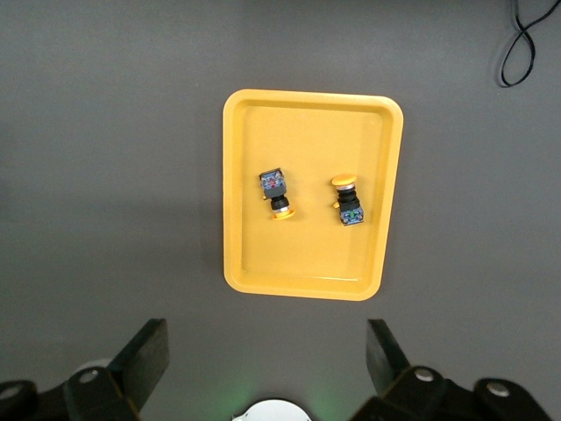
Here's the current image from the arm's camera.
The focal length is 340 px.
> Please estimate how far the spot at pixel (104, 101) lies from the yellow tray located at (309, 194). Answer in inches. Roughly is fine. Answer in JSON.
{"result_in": 14}
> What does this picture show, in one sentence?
It shows a view from above of a yellow tray with two small button-like parts in it, on a grey surface, with dark gripper fingers at the bottom.
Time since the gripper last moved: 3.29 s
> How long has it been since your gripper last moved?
My gripper last moved 3.29 s ago.
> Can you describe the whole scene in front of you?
A yellow rectangular tray with rounded corners sits on a plain grey surface, holding two small parts that are black, yellow and blue-grey. Dark gripper fingers reach in from the bottom left and bottom right, with a white rounded object between them at the bottom edge. A thin black cable is looped in the top right corner.
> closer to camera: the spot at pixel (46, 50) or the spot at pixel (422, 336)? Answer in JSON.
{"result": "spot at pixel (46, 50)"}
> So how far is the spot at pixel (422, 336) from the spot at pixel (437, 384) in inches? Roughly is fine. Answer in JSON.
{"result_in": 23}
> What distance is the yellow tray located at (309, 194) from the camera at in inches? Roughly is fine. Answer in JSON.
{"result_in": 22}
